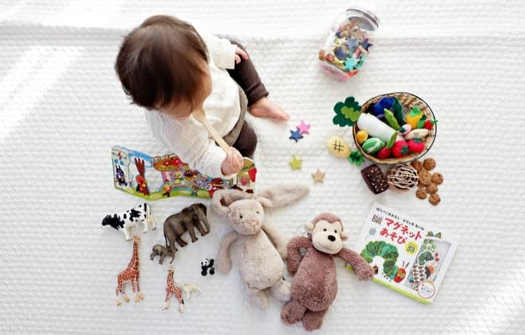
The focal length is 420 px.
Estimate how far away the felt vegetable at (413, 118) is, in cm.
99.7
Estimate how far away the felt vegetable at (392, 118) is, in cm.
99.8
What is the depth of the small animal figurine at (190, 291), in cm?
101.8
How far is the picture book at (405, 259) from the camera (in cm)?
103.2
